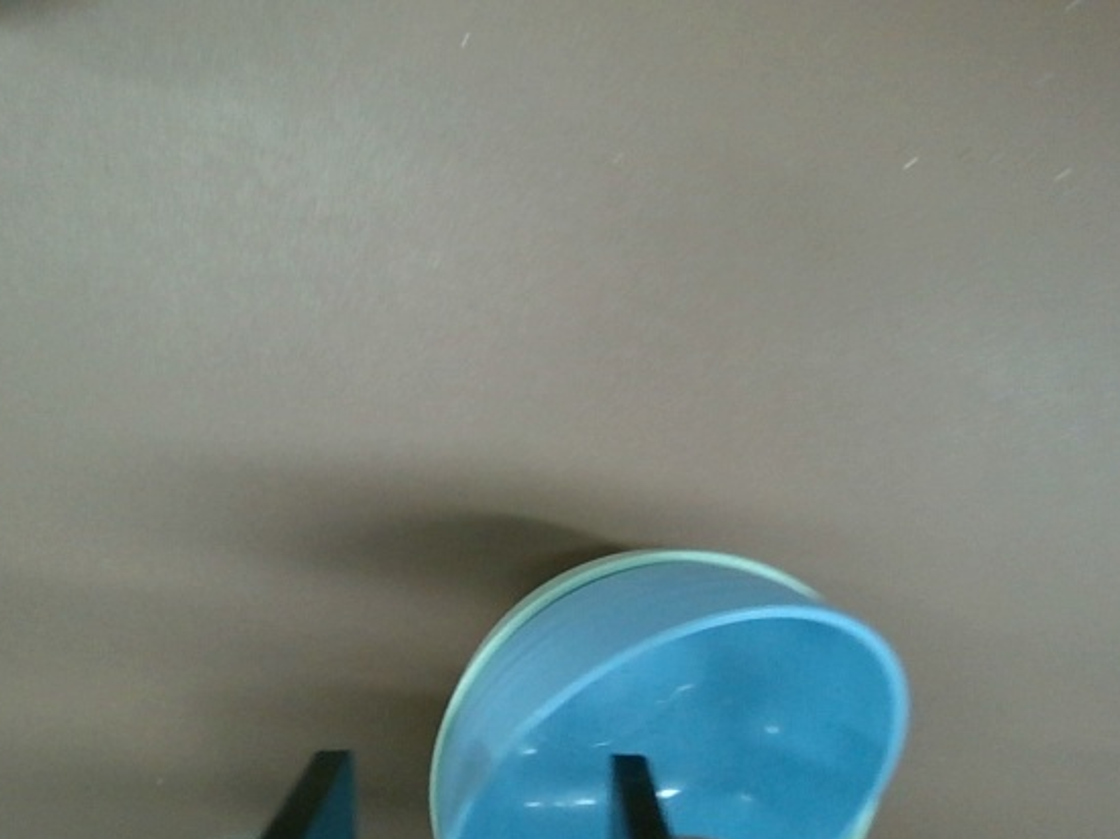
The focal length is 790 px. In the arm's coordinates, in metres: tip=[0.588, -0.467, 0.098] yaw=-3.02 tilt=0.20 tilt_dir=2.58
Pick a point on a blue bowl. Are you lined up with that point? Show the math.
Blue bowl: at (701, 662)
Going straight down, the gripper lands at: (472, 751)
Error right in the picture ~ 0.082 m
Error up in the picture ~ -0.015 m, ignoring height (the point only appears above the landing spot because of the viewpoint)
Picture right, in the arm's axes = (cos(yaw), sin(yaw)) = (cos(-3.02), sin(-3.02)) = (-0.993, -0.121)
Picture up, in the arm's axes = (-sin(yaw), cos(yaw)) = (0.121, -0.993)
Move = error right * picture right + error up * picture up = 0.082 * (-0.993, -0.121) + (-0.015) * (0.121, -0.993) = (-0.083, 0.005) m
Target = tip + move = (0.588, -0.467) + (-0.083, 0.005) = (0.505, -0.462) m
Distance to move = sqrt((-0.083)**2 + 0.005**2) = 0.083 m
Lined up (within 0.02 m)? 0.083 >= 0.02, so no
